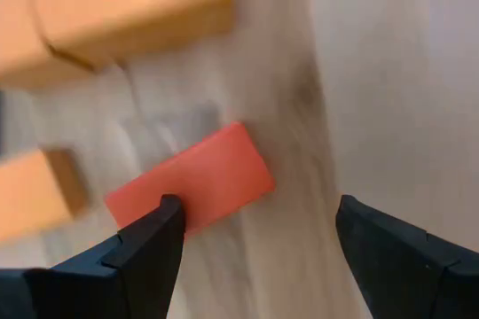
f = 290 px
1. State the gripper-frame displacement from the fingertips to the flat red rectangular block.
left: 21mm, up: 15mm, back: 6mm
